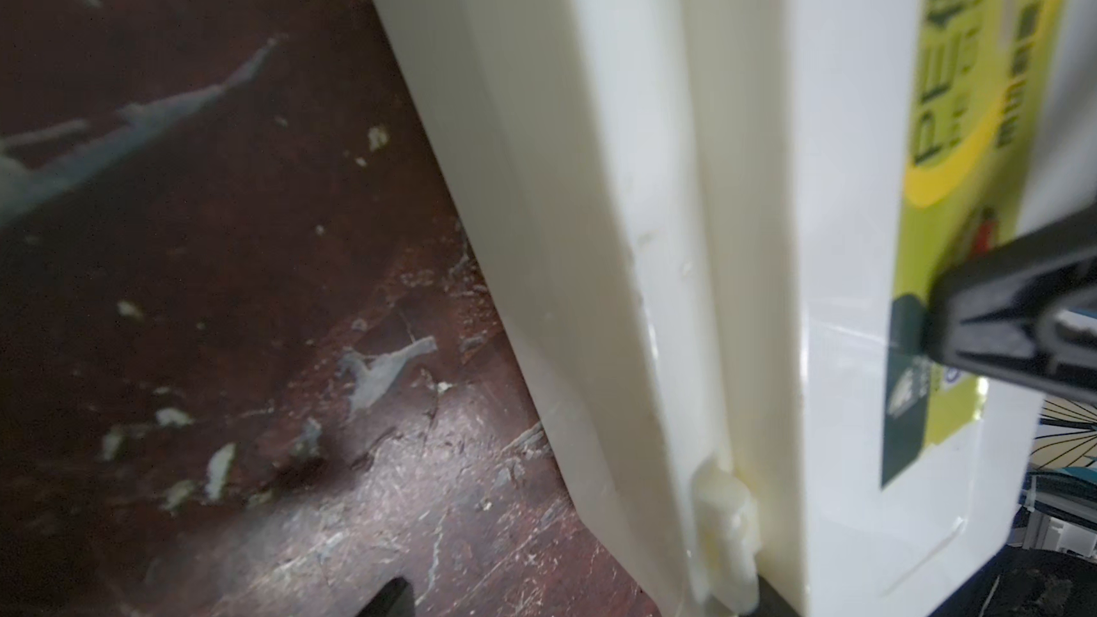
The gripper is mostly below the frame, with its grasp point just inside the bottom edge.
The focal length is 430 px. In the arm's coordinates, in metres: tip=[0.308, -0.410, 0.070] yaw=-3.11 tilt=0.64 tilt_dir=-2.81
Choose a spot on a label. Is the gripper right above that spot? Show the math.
Label: pixel (991, 12)
Where the gripper would land: (480, 484)
Error right in the image ≈ 0.040 m
Error up in the image ≈ 0.100 m
Image right, in the arm's axes = (cos(yaw), sin(yaw)) = (cos(-3.11), sin(-3.11)) = (-1.000, -0.032)
Image up, in the arm's axes = (-sin(yaw), cos(yaw)) = (0.032, -1.000)
Move = error right × image right + error up × image up = 0.040 × (-1.000, -0.032) + 0.100 × (0.032, -1.000) = (-0.037, -0.101) m
New position = tip + move = (0.308, -0.410) + (-0.037, -0.101) = (0.271, -0.511) m
Distance to move = √((-0.037)² + (-0.101)²) = 0.108 m
Lined up (within 0.02 m)? 0.108 ≥ 0.02, so no
